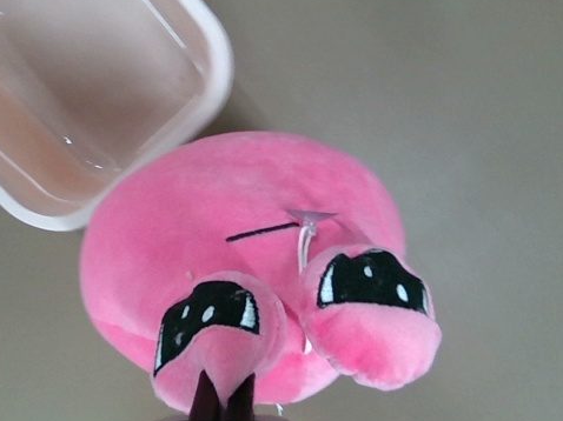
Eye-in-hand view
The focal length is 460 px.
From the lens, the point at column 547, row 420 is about 59.8 centimetres away.
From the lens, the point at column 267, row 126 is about 51.5 centimetres away.
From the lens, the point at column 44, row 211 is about 38.4 centimetres away.
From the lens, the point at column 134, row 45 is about 48.8 centimetres away.
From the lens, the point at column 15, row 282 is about 53.2 centimetres away.
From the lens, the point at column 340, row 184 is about 23.1 centimetres away.
